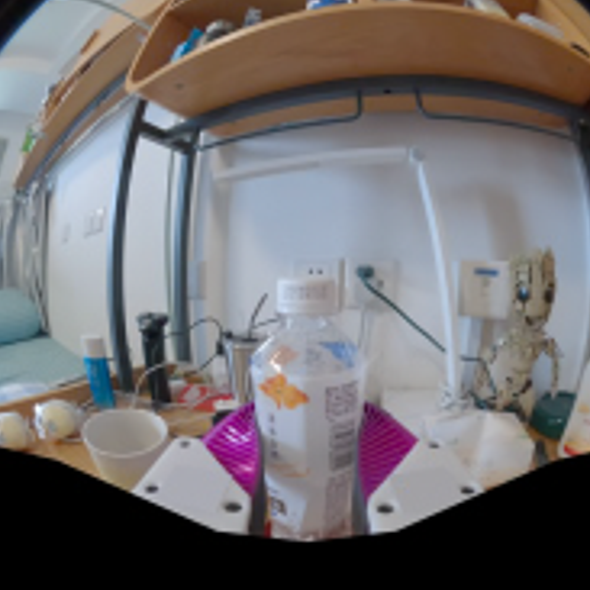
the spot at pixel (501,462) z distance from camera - 7.0 in.
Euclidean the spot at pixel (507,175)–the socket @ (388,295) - 11.9 in.
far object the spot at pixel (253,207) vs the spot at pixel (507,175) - The spot at pixel (253,207).
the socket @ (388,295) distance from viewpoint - 17.3 in.
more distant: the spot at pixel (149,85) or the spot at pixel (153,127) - The spot at pixel (153,127).
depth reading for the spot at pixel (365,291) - 17.8 in.
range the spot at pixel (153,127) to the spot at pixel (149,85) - 5.2 in.
